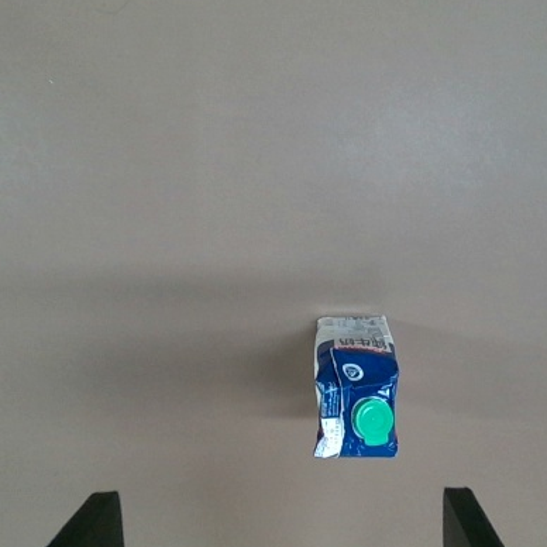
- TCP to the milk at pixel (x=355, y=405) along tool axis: 25.4 centimetres.
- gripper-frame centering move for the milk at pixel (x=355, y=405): Right by 4.2 centimetres, down by 5.2 centimetres.
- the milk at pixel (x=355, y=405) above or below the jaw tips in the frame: Above.
